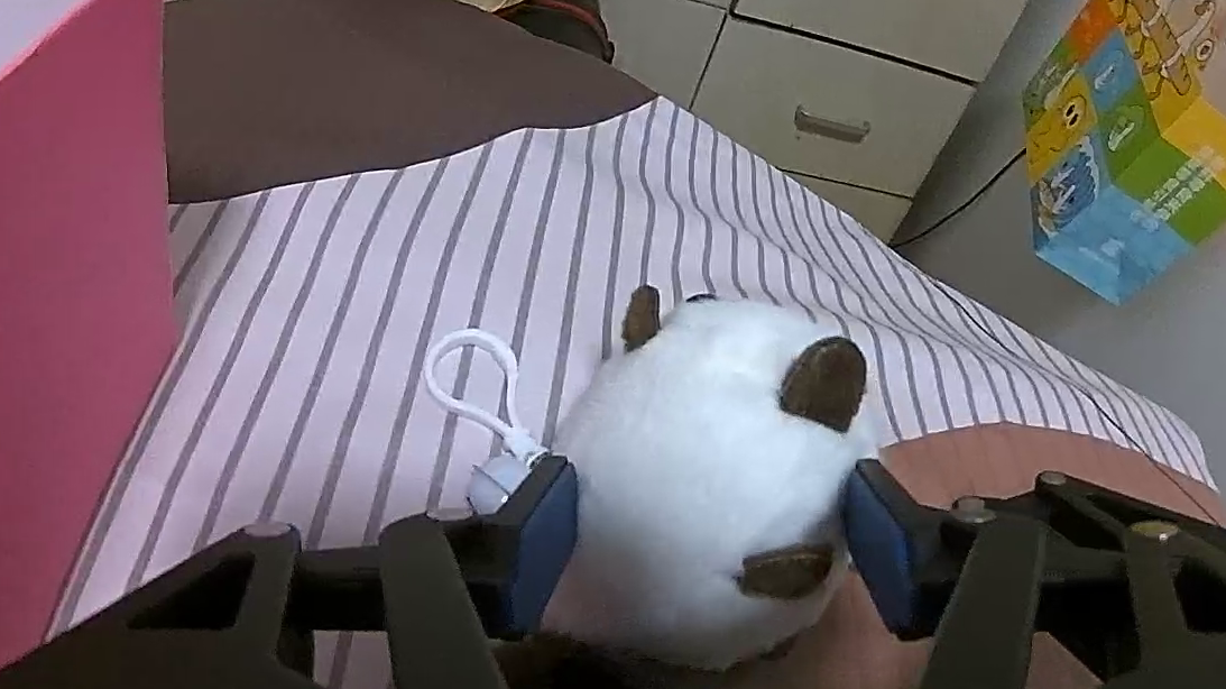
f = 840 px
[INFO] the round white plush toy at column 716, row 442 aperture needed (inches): 2.2
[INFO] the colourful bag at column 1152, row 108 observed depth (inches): 22.3
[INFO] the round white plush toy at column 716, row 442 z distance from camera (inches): 5.9
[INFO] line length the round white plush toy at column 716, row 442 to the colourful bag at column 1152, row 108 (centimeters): 56.2
